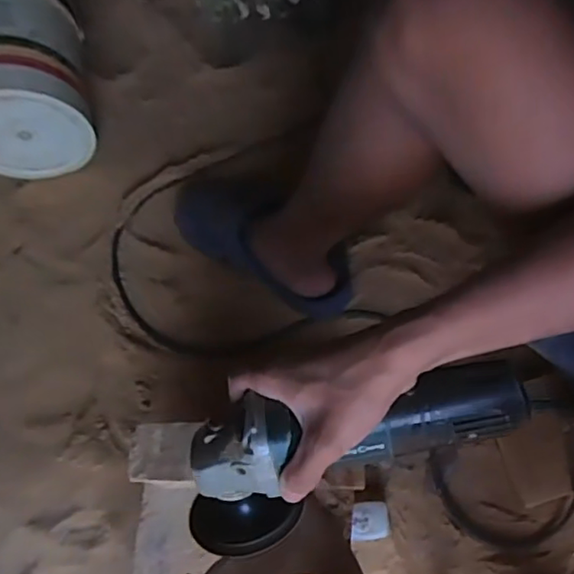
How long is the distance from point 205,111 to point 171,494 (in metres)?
0.627

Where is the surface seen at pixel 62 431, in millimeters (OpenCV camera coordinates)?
(-288, 199, 810)

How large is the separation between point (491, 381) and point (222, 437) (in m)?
0.201

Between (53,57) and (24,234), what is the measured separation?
23.7cm

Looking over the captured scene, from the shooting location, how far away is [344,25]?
1045 millimetres

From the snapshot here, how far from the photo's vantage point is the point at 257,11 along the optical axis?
3.205ft

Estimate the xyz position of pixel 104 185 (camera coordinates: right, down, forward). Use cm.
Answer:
(-26.3, -13.5, 100.1)

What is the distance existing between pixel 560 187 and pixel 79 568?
2.246ft

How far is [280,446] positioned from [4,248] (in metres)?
0.679

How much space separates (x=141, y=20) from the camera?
1.089 m

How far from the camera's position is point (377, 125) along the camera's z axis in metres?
0.478

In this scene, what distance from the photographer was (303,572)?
1.517 ft

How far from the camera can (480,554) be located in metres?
0.634

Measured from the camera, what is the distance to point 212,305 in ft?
2.826

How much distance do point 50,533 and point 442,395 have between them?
0.576m

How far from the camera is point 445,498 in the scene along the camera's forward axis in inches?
26.41

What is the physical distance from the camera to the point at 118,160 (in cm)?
101.5

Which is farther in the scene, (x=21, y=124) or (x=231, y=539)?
(x=21, y=124)

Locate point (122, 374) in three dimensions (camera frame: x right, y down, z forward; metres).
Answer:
(-0.214, 0.127, 0.836)
